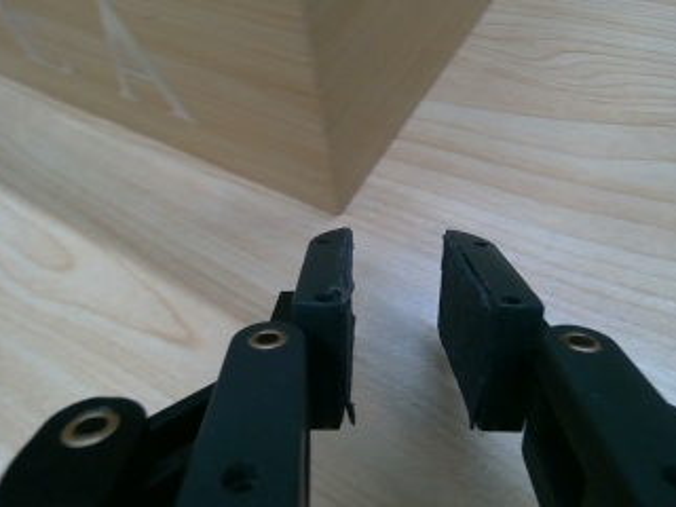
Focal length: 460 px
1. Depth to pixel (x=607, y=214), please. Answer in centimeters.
13.0
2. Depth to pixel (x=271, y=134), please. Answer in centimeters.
12.4
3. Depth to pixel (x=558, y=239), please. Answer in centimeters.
12.7
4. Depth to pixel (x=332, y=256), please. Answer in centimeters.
8.7
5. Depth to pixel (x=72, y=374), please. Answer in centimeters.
12.1
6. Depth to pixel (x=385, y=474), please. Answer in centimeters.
10.0
